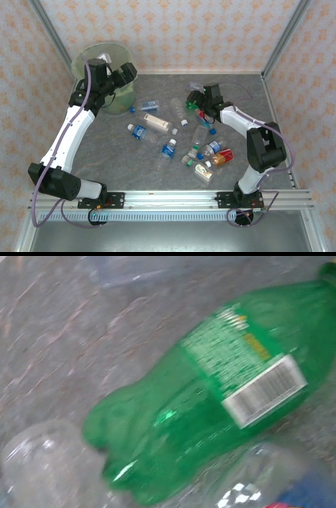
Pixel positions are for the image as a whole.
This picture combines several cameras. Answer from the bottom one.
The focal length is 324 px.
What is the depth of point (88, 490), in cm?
18.9
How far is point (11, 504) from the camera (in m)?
0.285
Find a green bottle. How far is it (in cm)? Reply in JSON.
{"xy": [218, 396], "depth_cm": 13.4}
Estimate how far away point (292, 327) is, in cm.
13.1
